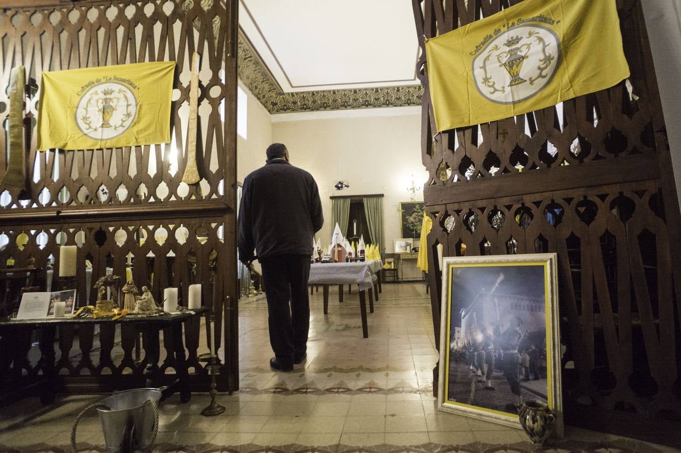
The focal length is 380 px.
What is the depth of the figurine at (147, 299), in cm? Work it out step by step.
Edge pixels: (145, 286), (145, 313)
Physical size ≈ 15.9 cm
Size in pixels = 313 - 286 = 27 px
Distance = focal length · physical size / size in pixels = 380 · 15.9 / 27 = 223.8 cm
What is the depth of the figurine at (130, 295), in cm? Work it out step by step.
Edge pixels: (129, 279), (131, 311)
Physical size ≈ 18.8 cm
Size in pixels = √((131 - 129)² + (311 - 279)²) = 32 px
Distance = focal length · physical size / size in pixels = 380 · 18.8 / 32 = 223.2 cm
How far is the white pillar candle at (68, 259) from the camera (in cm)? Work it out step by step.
Edge pixels: (68, 245), (67, 277)
Physical size ≈ 20.7 cm
Size in pixels = √((68 - 67)² + (277 - 245)²) = 32 px
Distance = focal length · physical size / size in pixels = 380 · 20.7 / 32 = 245.8 cm
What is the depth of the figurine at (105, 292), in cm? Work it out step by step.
Edge pixels: (107, 274), (107, 310)
Physical size ≈ 22.4 cm
Size in pixels = 310 - 274 = 36 px
Distance = focal length · physical size / size in pixels = 380 · 22.4 / 36 = 236.4 cm
